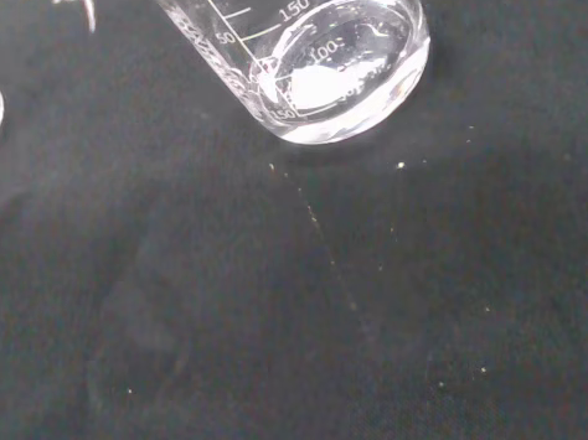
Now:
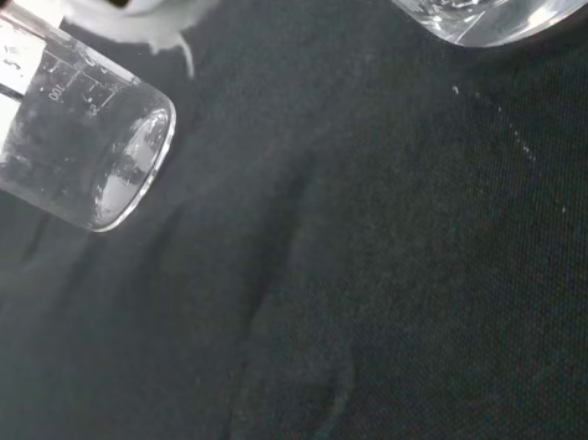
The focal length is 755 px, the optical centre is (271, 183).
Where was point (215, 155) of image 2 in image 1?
[55, 156]
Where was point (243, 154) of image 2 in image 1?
[86, 163]
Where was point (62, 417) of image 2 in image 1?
out of view
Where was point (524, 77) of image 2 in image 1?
[315, 171]
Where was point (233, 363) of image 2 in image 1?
[87, 331]
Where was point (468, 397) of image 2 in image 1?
[269, 365]
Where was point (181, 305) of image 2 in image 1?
[28, 279]
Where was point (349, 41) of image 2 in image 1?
[186, 96]
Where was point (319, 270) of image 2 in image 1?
[163, 272]
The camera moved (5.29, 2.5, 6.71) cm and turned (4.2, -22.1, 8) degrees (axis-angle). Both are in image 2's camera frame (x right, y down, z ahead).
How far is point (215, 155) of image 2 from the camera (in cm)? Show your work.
Same point in image 1: (55, 156)
Lens distortion: small
With the camera's turn undone = (55, 156) rotated by (-4.2, 22.1, -8) degrees = (354, 221)
Shift in x = 354 - 215 = 139 px
Pixels from centre = 354 - 271 = 83 px
Depth = (focal length · move right - pixels from centre · move ahead) / shift = (755 · 5.29 - 83 · 6.71) / 139 = (3993.95 - 556.93) / 139 = 3437.02 / 139 = 24.7 cm
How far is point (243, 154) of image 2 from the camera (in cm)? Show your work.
Same point in image 1: (86, 163)
Lens distortion: small
With the camera's turn undone = (86, 163) rotated by (-4.2, 22.1, -8) degrees = (384, 224)
Shift in x = 384 - 243 = 141 px
Pixels from centre = 384 - 271 = 113 px
Depth = (focal length · move right - pixels from centre · move ahead) / shift = (755 · 5.29 - 113 · 6.71) / 141 = (3993.95 - 758.23) / 141 = 3235.72 / 141 = 22.9 cm
